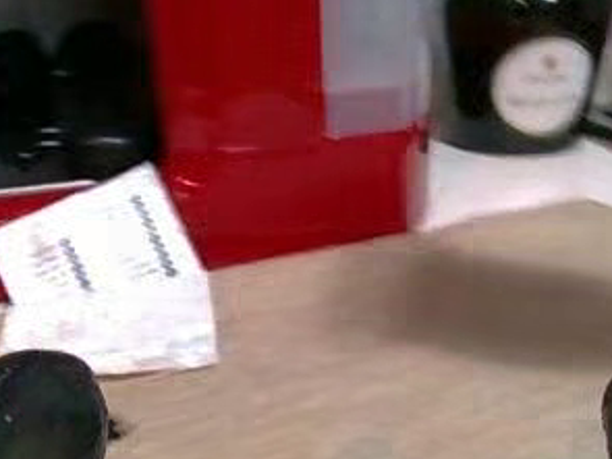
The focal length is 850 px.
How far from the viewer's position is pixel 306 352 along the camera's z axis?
0.294m

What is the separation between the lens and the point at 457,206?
0.442 meters

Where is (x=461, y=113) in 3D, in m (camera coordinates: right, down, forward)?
(0.096, -0.070, 0.535)

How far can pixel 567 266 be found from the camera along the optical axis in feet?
1.177

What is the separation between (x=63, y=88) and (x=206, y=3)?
0.186m

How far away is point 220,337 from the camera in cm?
30.7

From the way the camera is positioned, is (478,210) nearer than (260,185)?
No

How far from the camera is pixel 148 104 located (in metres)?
0.371

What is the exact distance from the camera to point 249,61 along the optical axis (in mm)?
351

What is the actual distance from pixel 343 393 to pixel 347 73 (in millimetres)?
153

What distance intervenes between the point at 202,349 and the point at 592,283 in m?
0.160

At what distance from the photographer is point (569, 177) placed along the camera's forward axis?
18.95 inches

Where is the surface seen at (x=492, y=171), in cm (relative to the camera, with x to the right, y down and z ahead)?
(10.7, -3.2, 49.5)

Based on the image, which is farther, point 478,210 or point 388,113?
point 478,210

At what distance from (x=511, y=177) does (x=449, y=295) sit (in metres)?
0.173

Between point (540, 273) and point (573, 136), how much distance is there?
202mm

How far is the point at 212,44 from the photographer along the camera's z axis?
13.61 inches

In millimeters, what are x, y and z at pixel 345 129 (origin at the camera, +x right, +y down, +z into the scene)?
(17, -42, 371)

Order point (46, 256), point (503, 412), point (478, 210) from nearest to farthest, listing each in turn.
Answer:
point (503, 412) < point (46, 256) < point (478, 210)

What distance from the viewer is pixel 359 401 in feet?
0.859

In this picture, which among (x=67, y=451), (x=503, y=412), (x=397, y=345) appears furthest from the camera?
(x=397, y=345)

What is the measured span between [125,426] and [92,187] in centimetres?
12.9

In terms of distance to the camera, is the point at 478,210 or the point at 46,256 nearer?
the point at 46,256
